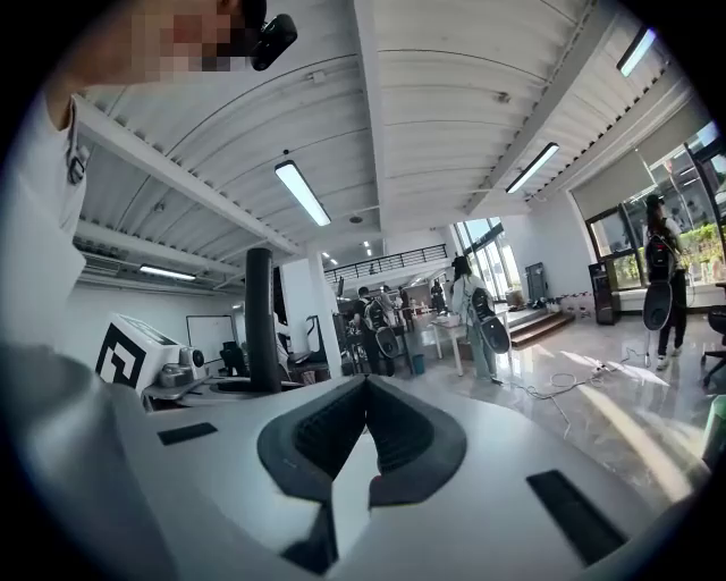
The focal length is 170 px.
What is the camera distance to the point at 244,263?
3533 millimetres

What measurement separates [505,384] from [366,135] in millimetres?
3051

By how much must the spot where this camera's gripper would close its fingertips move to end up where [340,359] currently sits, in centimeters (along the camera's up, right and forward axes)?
(-124.7, -51.1, 316.3)

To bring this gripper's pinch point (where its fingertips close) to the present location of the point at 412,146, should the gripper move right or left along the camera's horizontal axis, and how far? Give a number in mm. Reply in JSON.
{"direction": "right", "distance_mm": 525}

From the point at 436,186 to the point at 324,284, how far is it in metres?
2.720

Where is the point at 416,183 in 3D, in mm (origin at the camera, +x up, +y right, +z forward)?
(1652, 745, 2244)

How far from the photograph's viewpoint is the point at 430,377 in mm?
2368

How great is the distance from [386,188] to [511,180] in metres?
2.320

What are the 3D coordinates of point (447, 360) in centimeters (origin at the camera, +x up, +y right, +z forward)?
(-120.6, 146.3, 283.6)

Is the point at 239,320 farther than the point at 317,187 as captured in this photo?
Yes

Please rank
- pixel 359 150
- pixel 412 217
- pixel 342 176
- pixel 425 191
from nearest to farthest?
1. pixel 359 150
2. pixel 342 176
3. pixel 425 191
4. pixel 412 217

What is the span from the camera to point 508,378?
159.7 centimetres

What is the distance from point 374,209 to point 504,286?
4.549 m

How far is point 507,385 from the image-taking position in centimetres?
147.2

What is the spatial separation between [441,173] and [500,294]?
4.378 m

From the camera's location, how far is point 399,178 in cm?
210.0

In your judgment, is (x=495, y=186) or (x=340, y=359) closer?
(x=495, y=186)

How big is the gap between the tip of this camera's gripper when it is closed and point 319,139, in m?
1.977

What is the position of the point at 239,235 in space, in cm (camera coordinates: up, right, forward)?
(100.1, -217.0, 245.5)

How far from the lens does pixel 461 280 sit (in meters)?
1.876

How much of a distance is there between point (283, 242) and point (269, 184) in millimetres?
1340

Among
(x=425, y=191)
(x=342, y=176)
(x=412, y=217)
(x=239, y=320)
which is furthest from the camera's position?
(x=239, y=320)

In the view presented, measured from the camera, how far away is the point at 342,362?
3282 mm

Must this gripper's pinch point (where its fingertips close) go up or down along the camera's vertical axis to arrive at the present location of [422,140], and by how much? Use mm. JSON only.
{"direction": "up", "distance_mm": 1762}

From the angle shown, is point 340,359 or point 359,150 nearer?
point 359,150

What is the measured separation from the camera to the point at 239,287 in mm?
4147

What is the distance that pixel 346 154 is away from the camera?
154.0 centimetres
